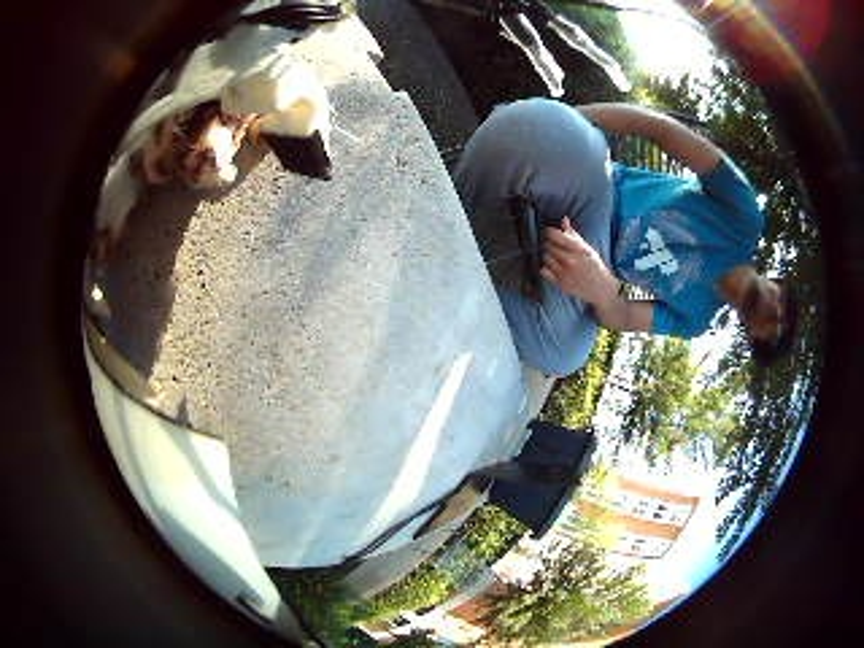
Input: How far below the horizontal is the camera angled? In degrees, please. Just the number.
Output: 42
